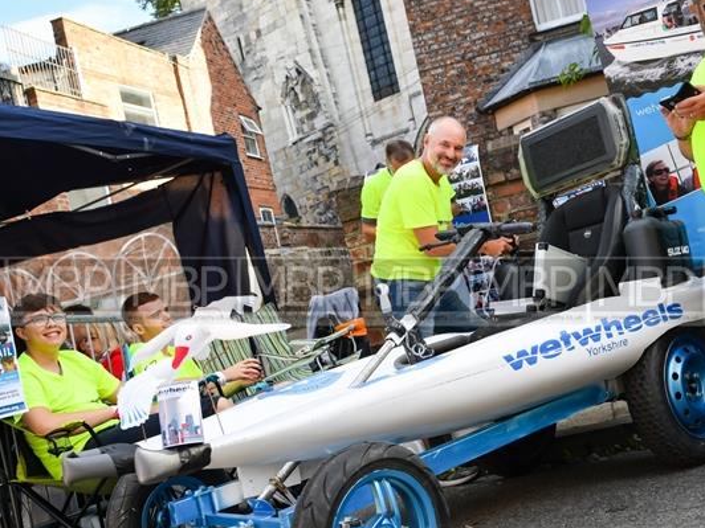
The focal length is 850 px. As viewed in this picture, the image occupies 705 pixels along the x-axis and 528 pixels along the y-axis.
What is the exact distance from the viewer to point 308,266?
15.9m

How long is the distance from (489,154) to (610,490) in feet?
13.7

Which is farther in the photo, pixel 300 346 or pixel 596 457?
pixel 300 346

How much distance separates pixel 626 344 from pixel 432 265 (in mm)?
1312

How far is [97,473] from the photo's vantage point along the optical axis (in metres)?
3.38

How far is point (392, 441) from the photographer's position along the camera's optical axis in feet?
10.1

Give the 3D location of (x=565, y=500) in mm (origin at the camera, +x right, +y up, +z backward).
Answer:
(949, -1060, -3728)

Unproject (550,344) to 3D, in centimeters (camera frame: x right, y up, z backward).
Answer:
(80, -32, -337)

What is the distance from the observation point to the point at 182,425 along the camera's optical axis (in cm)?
278

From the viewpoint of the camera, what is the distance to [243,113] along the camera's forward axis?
28.6 m

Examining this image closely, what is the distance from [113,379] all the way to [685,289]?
3.19 metres

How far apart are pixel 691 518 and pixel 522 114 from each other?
14320 millimetres

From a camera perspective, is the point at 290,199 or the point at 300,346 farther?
the point at 290,199

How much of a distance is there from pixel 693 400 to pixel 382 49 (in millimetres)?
27834

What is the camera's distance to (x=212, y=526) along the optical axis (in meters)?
3.18

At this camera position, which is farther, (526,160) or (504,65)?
(504,65)

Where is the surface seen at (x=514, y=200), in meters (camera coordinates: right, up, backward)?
(1.41, 0.55, -7.34)

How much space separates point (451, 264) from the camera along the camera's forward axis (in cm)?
338

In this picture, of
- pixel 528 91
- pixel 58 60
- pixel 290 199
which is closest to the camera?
pixel 528 91

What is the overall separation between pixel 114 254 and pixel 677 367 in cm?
1609

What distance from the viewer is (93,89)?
21.7 meters

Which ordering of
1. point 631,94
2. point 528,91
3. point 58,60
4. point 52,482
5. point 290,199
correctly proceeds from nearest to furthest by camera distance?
point 52,482, point 631,94, point 528,91, point 58,60, point 290,199

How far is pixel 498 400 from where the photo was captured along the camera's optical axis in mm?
3244
